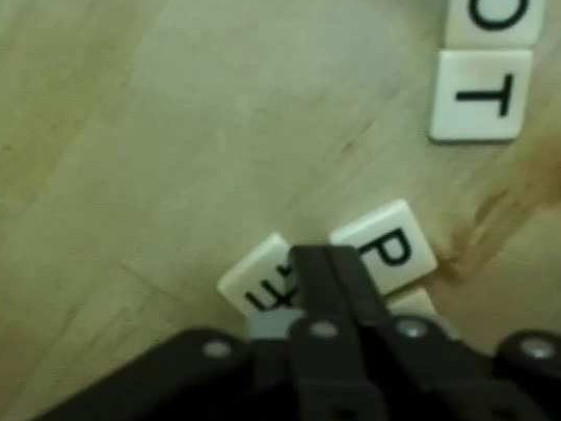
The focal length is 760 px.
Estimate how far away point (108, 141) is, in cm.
16.3
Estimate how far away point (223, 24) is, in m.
0.153
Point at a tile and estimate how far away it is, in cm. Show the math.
Position in the image: (482, 85)
Edge pixels: (434, 95), (527, 95)
Apparent size = 527 - 434 = 93 px
Physical size ≈ 1.9 cm
Depth = focal length · physical size / apparent size = 760 · 1.9 / 93 = 15.5 cm
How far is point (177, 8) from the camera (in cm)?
15.2
